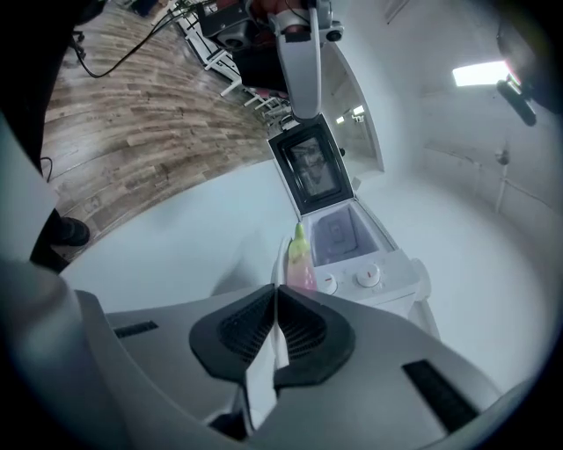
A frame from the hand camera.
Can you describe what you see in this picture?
My gripper is holding something thin and white over a white surface, with a white appliance with an open lid and two knobs, a pink item with a yellow-green tip, another robot arm and a wood-look floor also in view.
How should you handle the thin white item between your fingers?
I should hold it with a gentle, steady grip so that it doesn't bend or slip out.
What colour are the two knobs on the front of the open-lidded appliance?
The knobs are white.
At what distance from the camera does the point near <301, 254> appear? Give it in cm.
14.7 cm
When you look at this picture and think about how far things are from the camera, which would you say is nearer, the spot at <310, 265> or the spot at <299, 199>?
the spot at <310, 265>
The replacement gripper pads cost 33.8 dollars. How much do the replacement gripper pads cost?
They cost 33.8 dollars.
